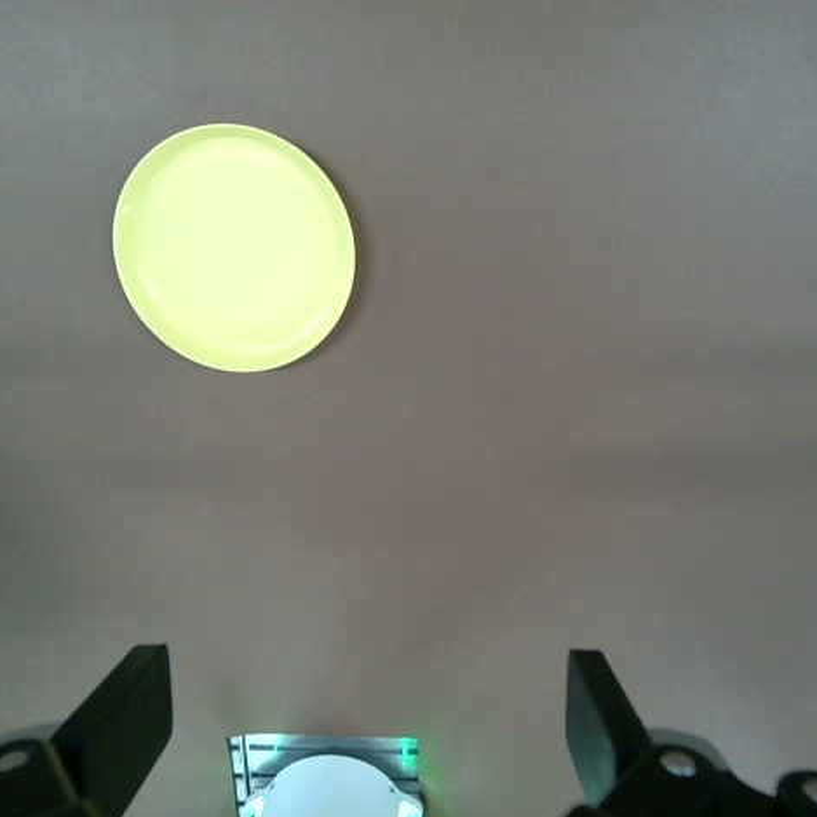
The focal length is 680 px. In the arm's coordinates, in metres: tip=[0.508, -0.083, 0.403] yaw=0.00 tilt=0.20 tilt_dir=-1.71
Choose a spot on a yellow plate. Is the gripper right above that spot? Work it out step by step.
Yellow plate: at (232, 225)
Where the gripper would land: (416, 341)
Error right in the image ~ -0.141 m
Error up in the image ~ 0.093 m
Image right, in the arm's axes = (cos(yaw), sin(yaw)) = (cos(0.00), sin(0.00)) = (1.000, 0.000)
Image up, in the arm's axes = (-sin(yaw), cos(yaw)) = (0.000, 1.000)
Move = error right * image right + error up * image up = -0.141 * (1.000, 0.000) + 0.093 * (0.000, 1.000) = (-0.141, 0.093) m
Goal = tip + move = (0.508, -0.083) + (-0.141, 0.093) = (0.367, 0.010) m
Distance to move = sqrt((-0.141)**2 + 0.093**2) = 0.169 m
Lined up (within 0.02 m)? 0.169 >= 0.02, so no
